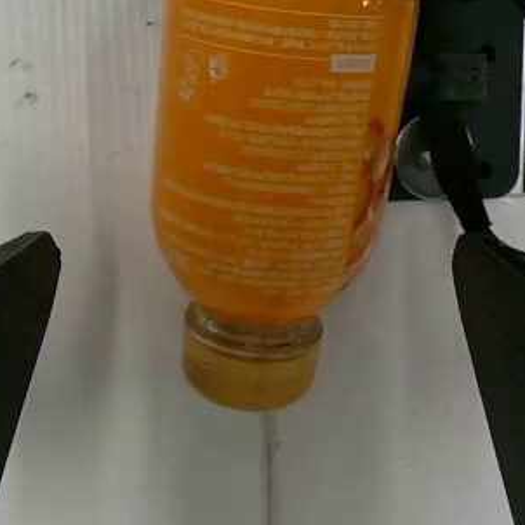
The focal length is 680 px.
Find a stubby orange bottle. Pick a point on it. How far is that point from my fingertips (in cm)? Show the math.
Where the fingertips would meet: pixel (264, 249), depth ~ 14.9 cm
Stubby orange bottle: pixel (284, 65), depth ~ 14.6 cm
Ahead = object depth - fingertip depth = 14.6 - 14.9 = -0.3 cm
Right of the fingertips ~ 0.4 cm
Down from the fingertips ~ -4.0 cm
Straight-line distance = sqrt(ahead**2 + right**2 + down**2) = sqrt((-0.3)**2 + 0.4**2 + (-4.0)**2) = 4.0 cm
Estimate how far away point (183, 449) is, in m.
0.22
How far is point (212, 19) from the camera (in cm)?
14.7
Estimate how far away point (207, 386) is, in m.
0.19
